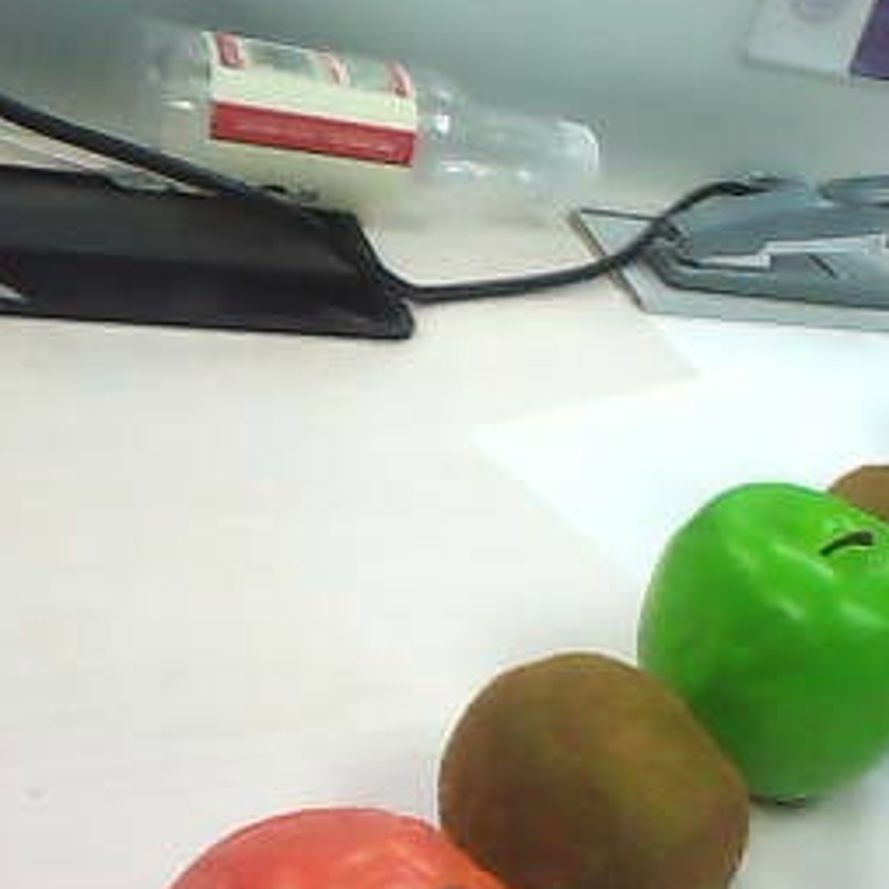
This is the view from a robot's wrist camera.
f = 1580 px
Along whichever side is longest, how long is the plastic bottle?
Answer:
approx. 19.5 centimetres
4 centimetres of clearance, enough for the plastic bottle?
Answer:
no
i need the depth for the plastic bottle
Answer:
approx. 62.8 centimetres
